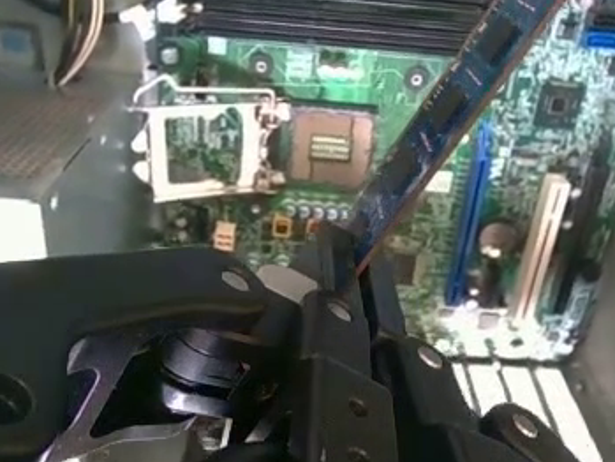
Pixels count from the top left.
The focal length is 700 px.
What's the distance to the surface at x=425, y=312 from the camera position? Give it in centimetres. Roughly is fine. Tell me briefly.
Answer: Roughly 40 centimetres.
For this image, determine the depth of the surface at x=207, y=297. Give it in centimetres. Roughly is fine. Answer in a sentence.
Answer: It's 10 centimetres away.
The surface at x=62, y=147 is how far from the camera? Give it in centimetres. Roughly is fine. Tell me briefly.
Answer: About 26 centimetres.
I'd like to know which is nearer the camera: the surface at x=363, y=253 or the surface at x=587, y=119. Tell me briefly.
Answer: The surface at x=363, y=253.
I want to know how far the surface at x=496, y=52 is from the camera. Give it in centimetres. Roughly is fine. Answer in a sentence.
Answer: The surface at x=496, y=52 sits about 14 centimetres away.
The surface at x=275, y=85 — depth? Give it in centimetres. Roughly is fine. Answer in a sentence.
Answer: The depth is 34 centimetres.
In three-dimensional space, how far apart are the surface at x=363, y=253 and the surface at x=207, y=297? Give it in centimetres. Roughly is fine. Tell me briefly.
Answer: Roughly 5 centimetres in a straight line.
